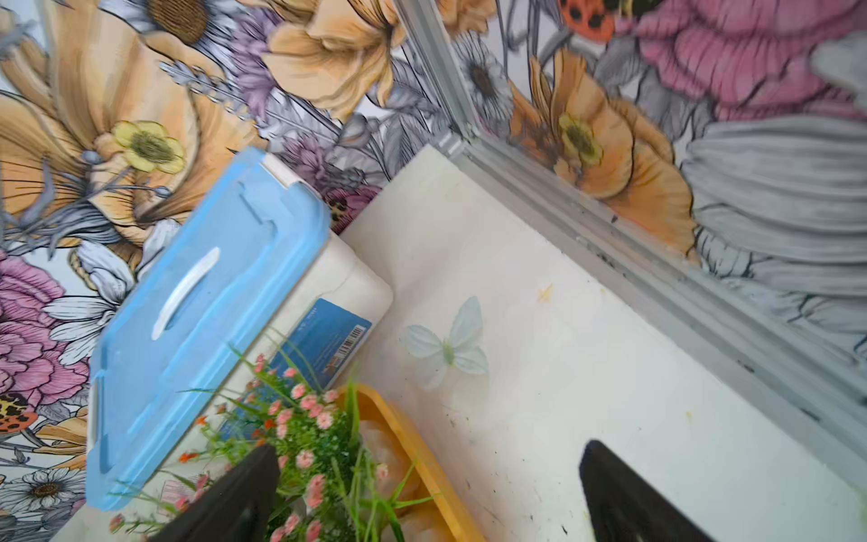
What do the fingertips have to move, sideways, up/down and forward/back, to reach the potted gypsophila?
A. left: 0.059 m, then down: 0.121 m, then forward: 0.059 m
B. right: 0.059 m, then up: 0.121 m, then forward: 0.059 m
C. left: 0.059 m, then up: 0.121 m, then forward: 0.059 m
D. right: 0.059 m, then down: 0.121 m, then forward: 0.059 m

A. left: 0.059 m, then down: 0.121 m, then forward: 0.059 m

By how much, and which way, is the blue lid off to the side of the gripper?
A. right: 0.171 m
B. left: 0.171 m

B. left: 0.171 m

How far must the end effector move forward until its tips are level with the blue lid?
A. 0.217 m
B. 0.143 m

A. 0.217 m

